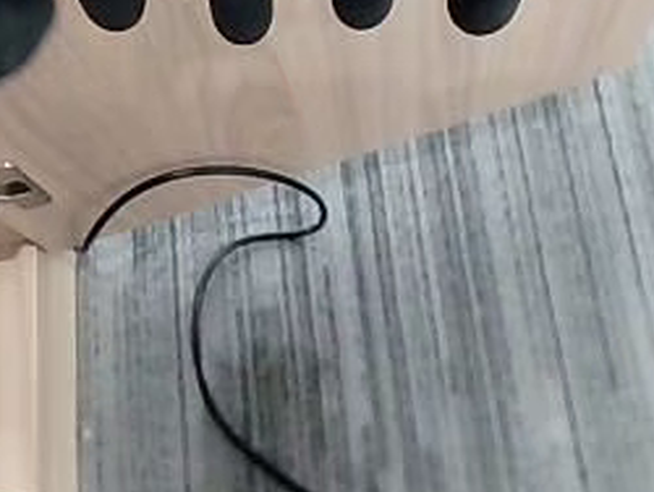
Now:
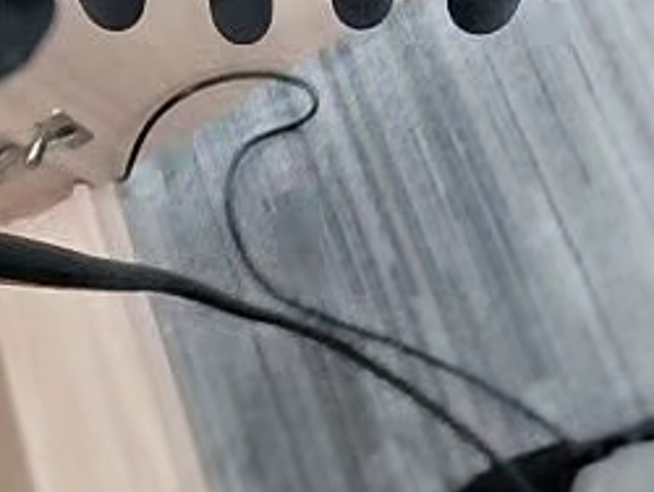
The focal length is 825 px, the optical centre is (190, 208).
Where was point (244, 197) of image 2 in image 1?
[217, 302]
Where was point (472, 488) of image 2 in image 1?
out of view
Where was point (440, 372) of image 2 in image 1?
out of view
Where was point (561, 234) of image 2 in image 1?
[570, 444]
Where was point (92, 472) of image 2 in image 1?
out of view
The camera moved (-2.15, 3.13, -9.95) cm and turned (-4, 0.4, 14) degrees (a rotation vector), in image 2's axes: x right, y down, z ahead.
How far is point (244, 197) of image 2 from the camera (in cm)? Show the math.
Same point in image 1: (217, 302)
Lens distortion: small
Corrected for the turn = (217, 302) rotated by (4, -0.4, -14) degrees = (226, 236)
Shift in y = 236 − 197 = 39 px
Pixels from centre = 236 − 208 = 28 px
Depth = (focal length × move down − pixels from centre × move ahead) ÷ shift = (825 × 3.13 − 28 × (-9.95)) ÷ 39 = (2582.25 − (-278.6)) ÷ 39 = 2860.85 ÷ 39 = 73.4 cm
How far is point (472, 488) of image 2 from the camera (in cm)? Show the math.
Same point in image 1: out of view, so can't triangulate
Depth ≈ 63.1 cm
